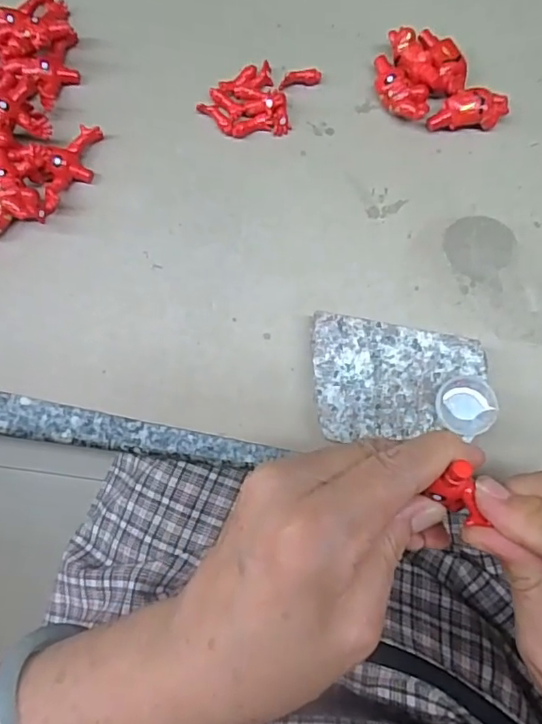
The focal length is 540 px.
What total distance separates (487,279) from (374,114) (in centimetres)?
10.8

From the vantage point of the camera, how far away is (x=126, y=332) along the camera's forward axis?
28.0cm

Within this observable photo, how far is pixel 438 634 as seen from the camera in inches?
11.95

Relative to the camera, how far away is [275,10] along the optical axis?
0.31m

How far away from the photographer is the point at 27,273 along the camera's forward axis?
0.968 ft

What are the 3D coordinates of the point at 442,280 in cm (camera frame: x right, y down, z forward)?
(8.8, -4.2, 27.8)

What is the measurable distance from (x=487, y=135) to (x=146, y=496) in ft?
1.00

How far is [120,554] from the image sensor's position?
1.222 feet

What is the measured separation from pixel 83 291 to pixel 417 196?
184 mm

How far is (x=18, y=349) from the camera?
11.31 inches

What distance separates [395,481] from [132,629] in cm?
11.9

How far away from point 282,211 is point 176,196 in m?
0.06

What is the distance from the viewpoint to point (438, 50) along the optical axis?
0.28 metres

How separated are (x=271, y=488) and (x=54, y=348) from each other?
16.3 centimetres

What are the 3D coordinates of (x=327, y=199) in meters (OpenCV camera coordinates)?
(0.030, -0.087, 0.287)

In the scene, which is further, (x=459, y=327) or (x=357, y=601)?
(x=459, y=327)

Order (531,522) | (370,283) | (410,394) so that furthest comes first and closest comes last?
(370,283) → (410,394) → (531,522)

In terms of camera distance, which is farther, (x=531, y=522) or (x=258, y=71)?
(x=258, y=71)

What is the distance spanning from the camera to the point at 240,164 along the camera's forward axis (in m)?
0.29

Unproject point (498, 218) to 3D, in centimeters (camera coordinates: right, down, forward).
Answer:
(11.8, -7.4, 27.9)

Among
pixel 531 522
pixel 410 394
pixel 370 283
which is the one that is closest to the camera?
pixel 531 522

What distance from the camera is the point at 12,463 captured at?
1.28 meters
